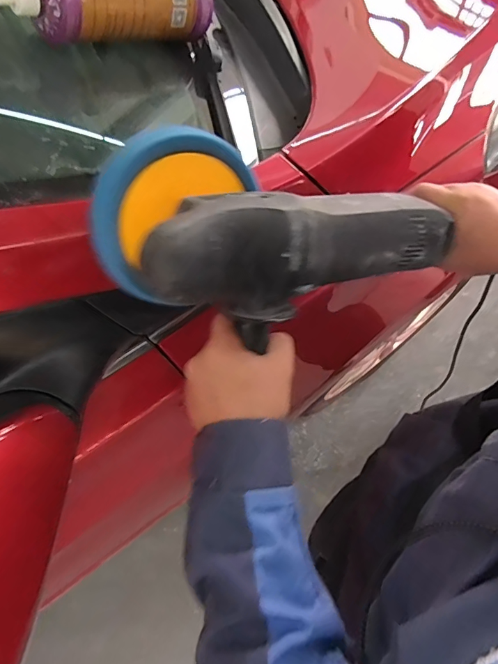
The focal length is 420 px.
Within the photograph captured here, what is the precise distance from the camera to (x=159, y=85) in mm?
475

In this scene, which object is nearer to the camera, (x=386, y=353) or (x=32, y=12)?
(x=32, y=12)

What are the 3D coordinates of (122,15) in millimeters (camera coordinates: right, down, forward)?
(-136, -340, 436)

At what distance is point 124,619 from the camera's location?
118.4 cm

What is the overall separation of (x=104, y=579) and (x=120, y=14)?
1275 millimetres

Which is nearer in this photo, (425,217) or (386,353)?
(425,217)

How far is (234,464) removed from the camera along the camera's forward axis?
1.008 feet

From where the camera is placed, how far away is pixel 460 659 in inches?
7.61

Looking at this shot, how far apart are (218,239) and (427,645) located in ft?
0.781

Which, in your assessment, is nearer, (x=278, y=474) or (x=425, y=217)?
(x=278, y=474)

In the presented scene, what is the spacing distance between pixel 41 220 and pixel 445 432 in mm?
380

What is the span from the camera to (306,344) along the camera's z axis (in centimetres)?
81.2

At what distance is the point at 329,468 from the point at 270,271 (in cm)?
104.5

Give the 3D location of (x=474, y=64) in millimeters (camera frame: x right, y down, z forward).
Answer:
(552, -654, 990)

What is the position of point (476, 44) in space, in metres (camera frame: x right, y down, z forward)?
(0.527, -0.668, 0.937)

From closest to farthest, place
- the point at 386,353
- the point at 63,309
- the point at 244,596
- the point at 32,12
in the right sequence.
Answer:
1. the point at 244,596
2. the point at 63,309
3. the point at 32,12
4. the point at 386,353

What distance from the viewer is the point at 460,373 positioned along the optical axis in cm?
130.2

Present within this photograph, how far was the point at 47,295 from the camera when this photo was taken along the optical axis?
0.344m

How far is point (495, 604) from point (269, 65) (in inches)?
25.54

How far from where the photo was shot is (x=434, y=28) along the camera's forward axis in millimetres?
1216

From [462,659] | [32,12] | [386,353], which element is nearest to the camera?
[462,659]

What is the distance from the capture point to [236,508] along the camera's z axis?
11.65 inches

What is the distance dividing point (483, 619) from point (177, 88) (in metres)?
0.545
